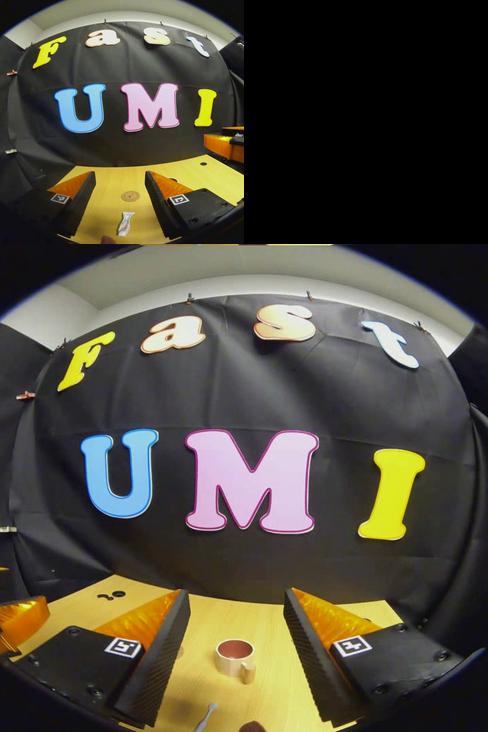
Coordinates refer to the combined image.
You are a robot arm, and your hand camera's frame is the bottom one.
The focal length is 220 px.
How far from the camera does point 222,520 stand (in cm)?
58.3

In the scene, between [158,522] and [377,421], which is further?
[158,522]

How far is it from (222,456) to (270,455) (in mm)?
126

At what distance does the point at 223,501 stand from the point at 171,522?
0.592ft

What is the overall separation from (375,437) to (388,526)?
11.52 inches

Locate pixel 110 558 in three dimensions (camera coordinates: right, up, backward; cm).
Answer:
(-52.9, -31.7, -70.1)

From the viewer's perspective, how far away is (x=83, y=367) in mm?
568

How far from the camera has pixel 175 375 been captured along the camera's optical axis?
558mm

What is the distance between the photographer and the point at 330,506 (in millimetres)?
552

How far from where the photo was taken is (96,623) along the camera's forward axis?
0.414 metres

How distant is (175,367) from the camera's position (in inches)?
21.88

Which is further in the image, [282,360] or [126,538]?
[126,538]

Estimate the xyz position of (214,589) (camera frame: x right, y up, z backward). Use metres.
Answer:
(-0.098, -0.394, -0.666)

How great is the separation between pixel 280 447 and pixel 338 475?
0.178 metres

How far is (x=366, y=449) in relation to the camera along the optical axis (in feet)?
1.707

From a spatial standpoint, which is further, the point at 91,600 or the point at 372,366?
the point at 91,600

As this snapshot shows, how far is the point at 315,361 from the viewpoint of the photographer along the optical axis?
20.10 inches
